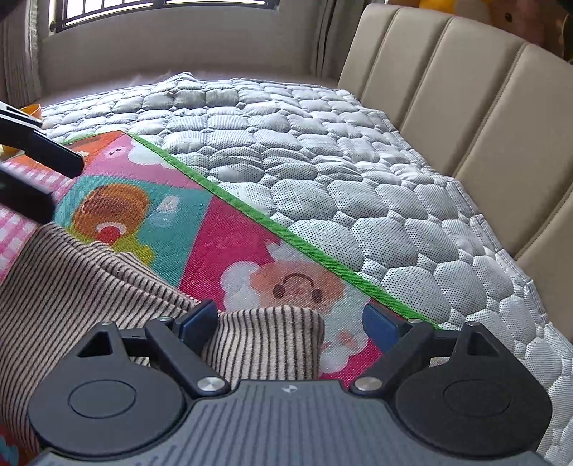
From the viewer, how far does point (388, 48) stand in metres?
0.506

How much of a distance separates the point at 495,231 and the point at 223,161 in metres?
0.457

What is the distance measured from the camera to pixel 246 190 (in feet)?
1.095

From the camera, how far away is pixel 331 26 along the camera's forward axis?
3.841ft

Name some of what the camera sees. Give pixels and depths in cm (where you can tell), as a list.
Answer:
- mat [215, 251]
- shirt [90, 286]
- gray quilt [322, 161]: 40.9 cm

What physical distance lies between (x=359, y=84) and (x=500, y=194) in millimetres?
510

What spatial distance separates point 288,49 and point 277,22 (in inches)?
7.54

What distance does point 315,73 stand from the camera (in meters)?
1.370

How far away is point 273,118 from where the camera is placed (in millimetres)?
500

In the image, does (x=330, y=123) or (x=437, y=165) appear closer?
(x=437, y=165)

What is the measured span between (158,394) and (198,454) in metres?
0.020

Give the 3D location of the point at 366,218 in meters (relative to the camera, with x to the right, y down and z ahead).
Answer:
(0.096, -0.030, 0.324)

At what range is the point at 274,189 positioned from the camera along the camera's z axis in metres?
0.344

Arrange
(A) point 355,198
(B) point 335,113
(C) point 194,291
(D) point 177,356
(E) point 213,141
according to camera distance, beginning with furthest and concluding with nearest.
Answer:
(B) point 335,113
(E) point 213,141
(A) point 355,198
(C) point 194,291
(D) point 177,356

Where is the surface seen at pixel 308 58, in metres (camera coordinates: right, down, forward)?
(0.113, -1.117, 1.342)

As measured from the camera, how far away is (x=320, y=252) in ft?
0.869

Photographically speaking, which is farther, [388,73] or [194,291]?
[388,73]

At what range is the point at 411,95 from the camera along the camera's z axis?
485mm
